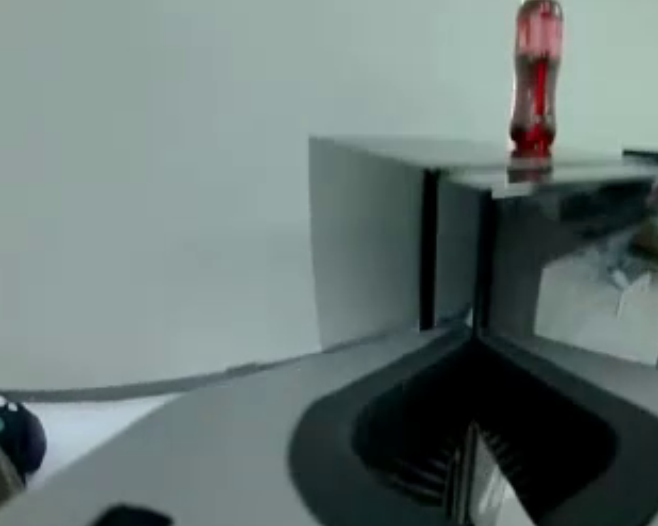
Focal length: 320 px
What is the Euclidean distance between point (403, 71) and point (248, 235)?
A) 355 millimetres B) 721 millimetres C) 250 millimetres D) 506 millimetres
D

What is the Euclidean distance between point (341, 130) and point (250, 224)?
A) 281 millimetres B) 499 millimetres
A

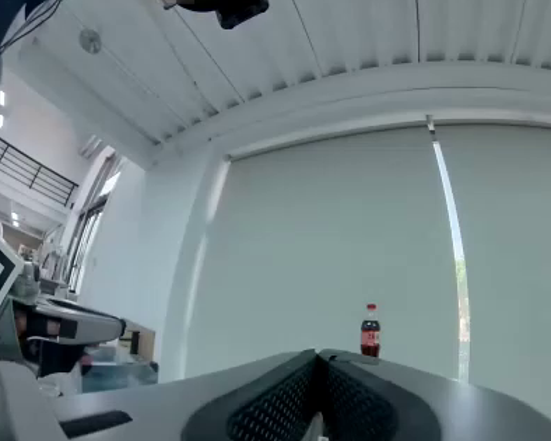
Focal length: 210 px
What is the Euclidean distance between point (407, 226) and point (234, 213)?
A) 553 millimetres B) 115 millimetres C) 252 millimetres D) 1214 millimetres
D

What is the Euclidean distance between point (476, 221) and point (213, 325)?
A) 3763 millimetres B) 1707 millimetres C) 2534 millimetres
B

